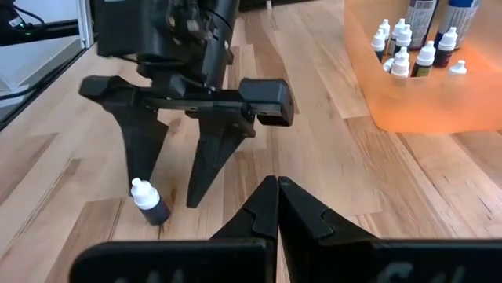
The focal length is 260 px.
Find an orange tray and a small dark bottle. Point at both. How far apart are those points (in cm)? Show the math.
Orange tray: pixel (438, 103), depth ≈ 23.2 cm
Small dark bottle: pixel (154, 208), depth ≈ 19.9 cm
Gap in the image plane ≈ 26.3 cm
Depth gap = 23.2 - 19.9 = 3.3 cm
Straight-line distance = √(gap in the image plane² + depth gap²) = √(26.3² + 3.3²) = 26.5 cm
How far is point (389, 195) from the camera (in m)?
0.209
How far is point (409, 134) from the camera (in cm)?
25.7
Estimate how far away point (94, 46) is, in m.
0.572
